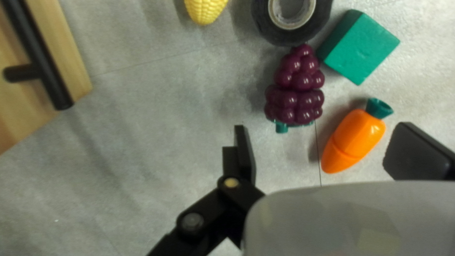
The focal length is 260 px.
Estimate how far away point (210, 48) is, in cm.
22.0
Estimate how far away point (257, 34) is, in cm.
21.0
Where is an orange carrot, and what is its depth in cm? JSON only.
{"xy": [353, 141], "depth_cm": 21.7}
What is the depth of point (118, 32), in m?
0.22
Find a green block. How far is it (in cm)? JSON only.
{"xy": [358, 47], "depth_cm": 18.2}
